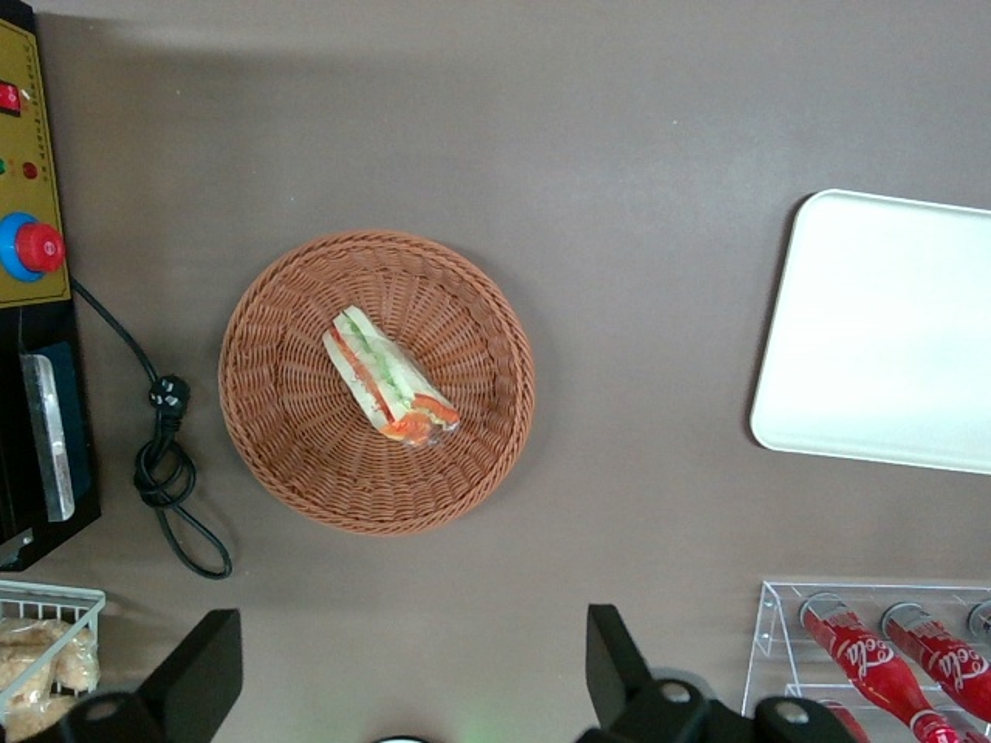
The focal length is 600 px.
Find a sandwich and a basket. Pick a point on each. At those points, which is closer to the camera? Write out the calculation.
Sandwich: at (387, 376), depth ≈ 50.3 cm
Basket: at (279, 451), depth ≈ 58.7 cm
Comparison: 50.3 < 58.7
Closer to the camera: sandwich
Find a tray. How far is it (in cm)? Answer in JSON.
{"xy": [883, 332], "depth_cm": 60.6}
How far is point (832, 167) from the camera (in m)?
0.574
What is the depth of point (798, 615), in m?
0.678
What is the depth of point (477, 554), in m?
0.654
